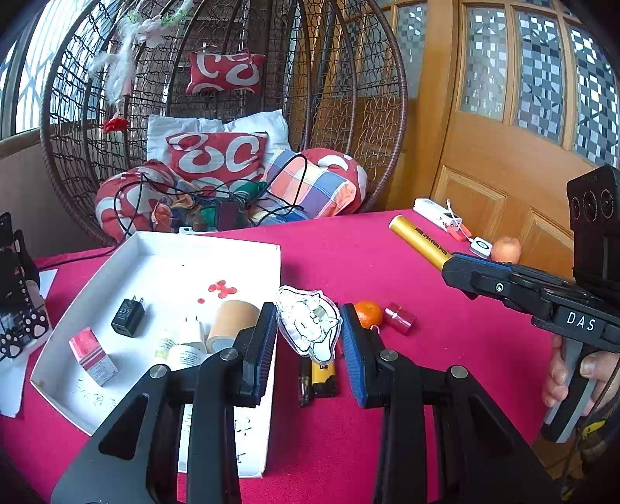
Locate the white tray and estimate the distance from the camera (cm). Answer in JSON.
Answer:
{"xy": [163, 271], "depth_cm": 30.7}

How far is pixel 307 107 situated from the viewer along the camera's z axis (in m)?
0.811

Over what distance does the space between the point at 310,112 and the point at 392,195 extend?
0.452m

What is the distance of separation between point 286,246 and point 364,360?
357 millimetres

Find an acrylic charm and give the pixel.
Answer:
[308, 326]

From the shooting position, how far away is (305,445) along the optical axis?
0.155m

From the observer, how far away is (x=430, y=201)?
25.36 inches

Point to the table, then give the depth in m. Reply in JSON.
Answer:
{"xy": [446, 349], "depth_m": 0.255}

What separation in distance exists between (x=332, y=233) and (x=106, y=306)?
419 millimetres

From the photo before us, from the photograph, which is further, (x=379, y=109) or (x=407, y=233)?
(x=379, y=109)

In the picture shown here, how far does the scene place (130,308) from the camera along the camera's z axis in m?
0.215

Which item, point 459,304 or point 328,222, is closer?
point 459,304

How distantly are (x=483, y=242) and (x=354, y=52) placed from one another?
746mm

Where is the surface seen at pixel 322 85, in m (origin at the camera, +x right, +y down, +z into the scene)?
(0.065, -0.710, 0.821)

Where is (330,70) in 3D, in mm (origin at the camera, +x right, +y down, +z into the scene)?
(100, -778, 792)

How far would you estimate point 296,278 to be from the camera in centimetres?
34.7

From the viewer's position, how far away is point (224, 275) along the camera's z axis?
1.072 feet

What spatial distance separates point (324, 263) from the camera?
1.274 ft

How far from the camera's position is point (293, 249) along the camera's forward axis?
1.353 ft

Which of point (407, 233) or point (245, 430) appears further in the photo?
point (245, 430)
